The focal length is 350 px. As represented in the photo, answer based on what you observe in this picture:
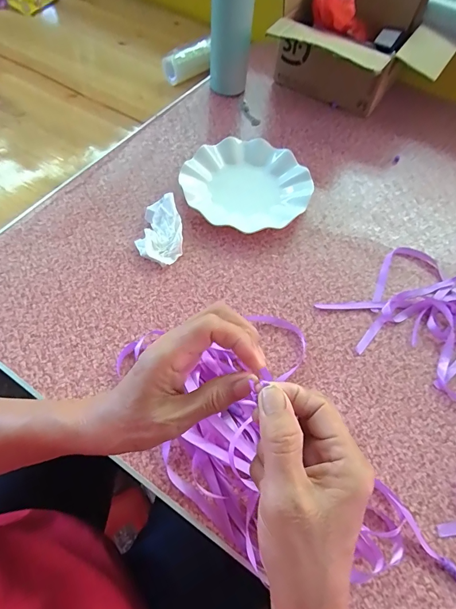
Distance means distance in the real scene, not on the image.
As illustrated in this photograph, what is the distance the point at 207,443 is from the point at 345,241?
0.329 meters

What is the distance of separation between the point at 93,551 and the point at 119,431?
8.93 inches

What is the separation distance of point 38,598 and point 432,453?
1.217ft

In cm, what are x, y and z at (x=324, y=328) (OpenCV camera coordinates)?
(11.7, 2.8, 43.1)

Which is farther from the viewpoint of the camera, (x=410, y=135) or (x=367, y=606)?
(x=410, y=135)

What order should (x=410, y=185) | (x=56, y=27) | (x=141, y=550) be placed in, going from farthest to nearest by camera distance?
(x=56, y=27), (x=410, y=185), (x=141, y=550)

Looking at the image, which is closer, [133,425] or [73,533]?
[133,425]

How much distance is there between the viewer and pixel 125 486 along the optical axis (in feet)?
3.058

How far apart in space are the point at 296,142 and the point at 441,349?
39.3 cm

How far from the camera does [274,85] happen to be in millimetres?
681

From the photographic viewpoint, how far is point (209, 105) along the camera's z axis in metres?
0.630

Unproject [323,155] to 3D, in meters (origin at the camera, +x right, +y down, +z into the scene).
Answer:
(0.155, -0.243, 0.583)

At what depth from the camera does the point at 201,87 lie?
2.128ft

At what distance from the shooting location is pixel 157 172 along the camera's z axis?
0.546 metres

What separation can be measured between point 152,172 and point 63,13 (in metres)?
0.636

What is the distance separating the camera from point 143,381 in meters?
0.234

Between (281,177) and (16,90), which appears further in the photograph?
(16,90)

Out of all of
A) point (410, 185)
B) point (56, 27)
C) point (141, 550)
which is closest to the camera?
point (141, 550)

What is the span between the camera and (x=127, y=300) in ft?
1.418

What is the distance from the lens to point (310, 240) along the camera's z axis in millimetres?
497

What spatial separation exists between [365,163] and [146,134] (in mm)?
360

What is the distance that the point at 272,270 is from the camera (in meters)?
0.469

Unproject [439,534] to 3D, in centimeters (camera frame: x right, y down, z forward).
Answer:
(19.7, 21.4, 33.2)
